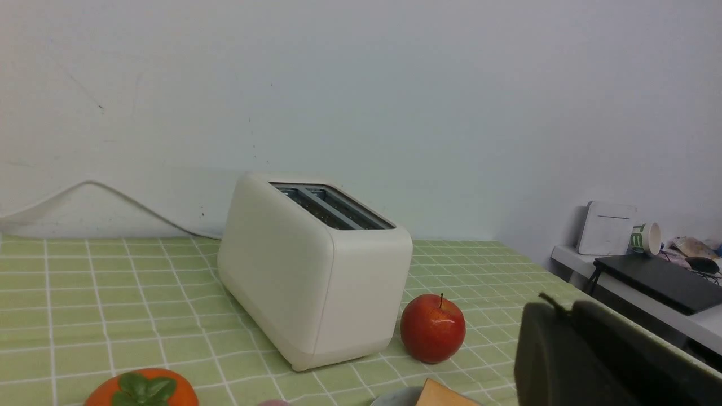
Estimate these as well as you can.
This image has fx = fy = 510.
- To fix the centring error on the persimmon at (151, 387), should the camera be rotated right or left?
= left
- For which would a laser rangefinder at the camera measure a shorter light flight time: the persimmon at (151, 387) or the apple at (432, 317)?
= the persimmon
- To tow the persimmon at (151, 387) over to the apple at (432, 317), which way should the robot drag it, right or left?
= right
